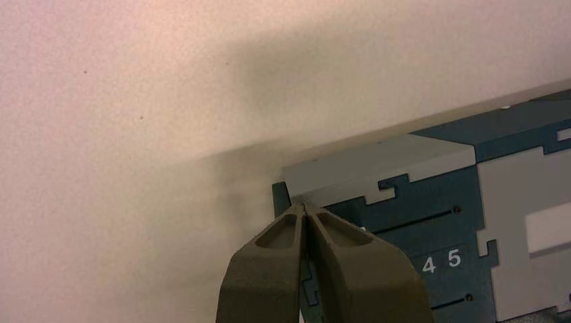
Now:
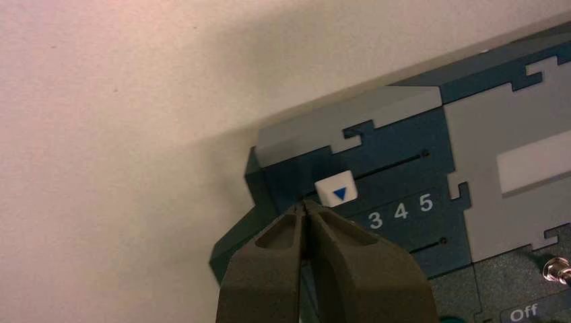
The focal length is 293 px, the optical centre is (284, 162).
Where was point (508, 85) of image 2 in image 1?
[540, 148]
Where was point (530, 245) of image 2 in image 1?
[555, 308]
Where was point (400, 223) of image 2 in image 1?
[427, 277]
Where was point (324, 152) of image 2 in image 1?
[358, 202]
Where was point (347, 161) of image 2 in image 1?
[380, 212]
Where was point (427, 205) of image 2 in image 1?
[455, 261]
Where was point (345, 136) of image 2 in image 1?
[380, 188]
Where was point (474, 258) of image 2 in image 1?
[499, 317]
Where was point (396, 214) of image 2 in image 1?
[424, 268]
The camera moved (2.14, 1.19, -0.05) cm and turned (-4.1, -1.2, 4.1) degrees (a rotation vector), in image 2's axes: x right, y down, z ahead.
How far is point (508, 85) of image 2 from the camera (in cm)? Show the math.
In image 1: (540, 148)
Lens distortion: small
With the camera's turn undone = (540, 148) rotated by (4.1, 1.2, -4.1) degrees = (551, 107)
Shift in x = 551 - 508 = 43 px
Pixels from centre = 551 - 284 = 267 px
Depth = (focal length * move right - pixels from centre * move ahead) / shift = (293 * 2.14 - 267 * (-0.05)) / 43 = (627.02 - (-13.35)) / 43 = 640.37 / 43 = 14.9 cm
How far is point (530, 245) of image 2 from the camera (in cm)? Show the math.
In image 1: (555, 308)
Lens distortion: small
With the camera's turn undone = (555, 308) rotated by (4.1, 1.2, -4.1) degrees = (567, 266)
Shift in x = 567 - 530 = 37 px
Pixels from centre = 567 - 284 = 283 px
Depth = (focal length * move right - pixels from centre * move ahead) / shift = (293 * 2.14 - 283 * (-0.05)) / 37 = (627.02 - (-14.15)) / 37 = 641.17 / 37 = 17.3 cm
